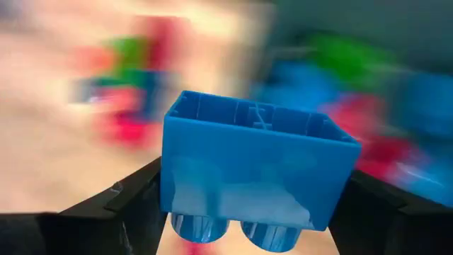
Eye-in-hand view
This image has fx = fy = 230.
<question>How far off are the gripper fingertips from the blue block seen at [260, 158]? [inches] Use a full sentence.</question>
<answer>The blue block seen at [260, 158] is located 1.3 in from the end effector's fingertips.</answer>
